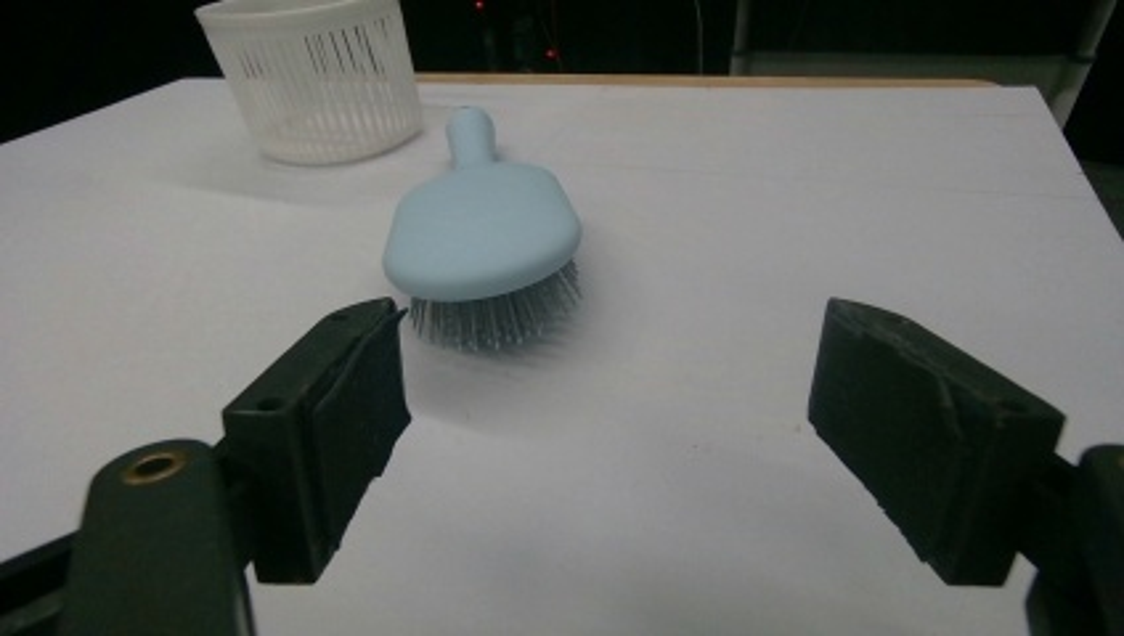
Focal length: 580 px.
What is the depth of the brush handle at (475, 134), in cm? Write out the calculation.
Actual span ≈ 2.6 cm
Edges: (450, 139), (494, 131)
Apparent span = √((494 − 450)² + (139 − 131)²) = 45 px
Distance from the camera = focal length × actual span / apparent span = 580 × 2.6 / 45 = 33.5 cm
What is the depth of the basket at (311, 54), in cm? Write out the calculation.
Actual span ≈ 11.6 cm
Edges: (229, 82), (414, 82)
Apparent span = 414 − 229 = 185 px
Distance from the camera = focal length × actual span / apparent span = 580 × 11.6 / 185 = 36.4 cm
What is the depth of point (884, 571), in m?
0.14
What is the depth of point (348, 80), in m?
0.35
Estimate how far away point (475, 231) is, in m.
0.20
